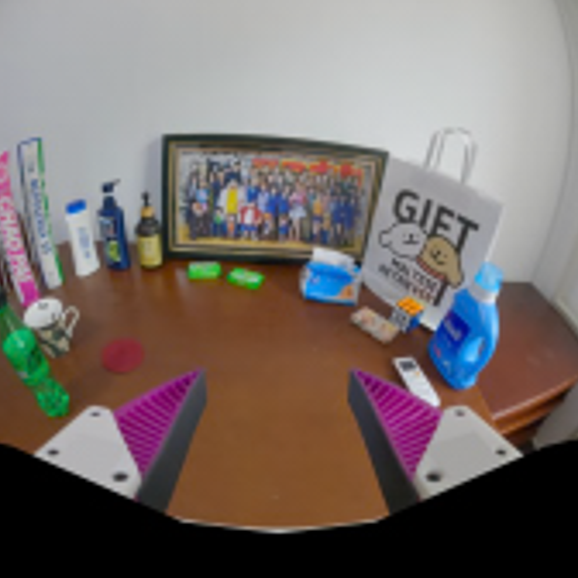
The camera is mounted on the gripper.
Compare the depth of the blue spray bottle at pixel (469,325) and point (108,153). Which is farther? Looks like point (108,153).
Along the viewing direction, how far away is the brown wooden table at pixel (256,359) in millimeters? Close to 564 millimetres.
Check if point (228,476) is closer to camera than point (356,56). Yes.
Can you tell me whether point (159,211) or point (132,77) is closer to the camera? I'd say point (132,77).
Pick the nearer of point (510,369) and point (280,452). point (280,452)
Can you estimate how far the brown wooden table at pixel (256,359) is from point (356,56) in millimeters? 805 millimetres
need distance point (228,476) to the blue spray bottle at pixel (469,325)
Answer in millimeters. That's roughly 483 millimetres.
